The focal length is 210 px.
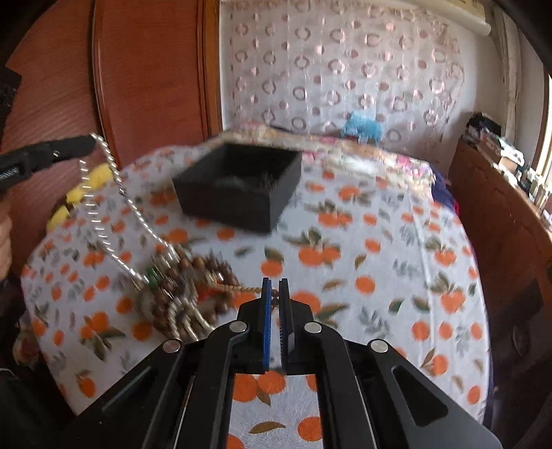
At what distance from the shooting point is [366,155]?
3.741 ft

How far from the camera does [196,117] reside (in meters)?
1.157

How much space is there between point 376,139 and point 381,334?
6.295 feet

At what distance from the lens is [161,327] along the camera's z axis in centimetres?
13.9

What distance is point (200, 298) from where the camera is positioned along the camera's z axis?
17.8 centimetres

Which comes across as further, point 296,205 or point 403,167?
point 403,167

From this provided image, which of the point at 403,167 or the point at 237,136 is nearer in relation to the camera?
the point at 403,167

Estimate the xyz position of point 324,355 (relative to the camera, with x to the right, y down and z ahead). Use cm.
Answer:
(1.7, 4.1, 6.1)

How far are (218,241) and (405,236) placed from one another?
0.234m

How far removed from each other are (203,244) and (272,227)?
0.264 ft

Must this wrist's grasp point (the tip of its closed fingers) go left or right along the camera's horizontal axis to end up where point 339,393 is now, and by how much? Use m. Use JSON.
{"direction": "right", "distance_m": 0.017}

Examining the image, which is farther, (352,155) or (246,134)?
(246,134)

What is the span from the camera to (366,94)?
59.57 inches

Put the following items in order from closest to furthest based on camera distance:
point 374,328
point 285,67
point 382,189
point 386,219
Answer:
point 374,328, point 386,219, point 382,189, point 285,67

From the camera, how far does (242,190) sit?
20.5 cm

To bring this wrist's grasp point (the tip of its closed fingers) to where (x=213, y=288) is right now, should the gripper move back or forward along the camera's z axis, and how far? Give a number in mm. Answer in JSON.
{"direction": "forward", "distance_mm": 53}

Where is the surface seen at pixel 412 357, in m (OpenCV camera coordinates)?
(0.120, 0.108, 0.132)

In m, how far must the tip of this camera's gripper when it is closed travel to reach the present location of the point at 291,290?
0.064

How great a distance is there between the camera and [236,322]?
7.9cm

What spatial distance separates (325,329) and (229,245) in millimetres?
172

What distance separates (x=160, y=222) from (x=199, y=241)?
0.075 m

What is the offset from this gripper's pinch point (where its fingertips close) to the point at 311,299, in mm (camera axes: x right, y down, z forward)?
(32, 23, 53)

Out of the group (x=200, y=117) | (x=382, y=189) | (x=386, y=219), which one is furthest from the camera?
(x=200, y=117)

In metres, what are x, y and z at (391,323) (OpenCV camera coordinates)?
(0.105, 0.082, 0.160)

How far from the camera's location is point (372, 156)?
44.45 inches

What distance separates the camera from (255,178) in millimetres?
312

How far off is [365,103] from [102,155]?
6.671 feet
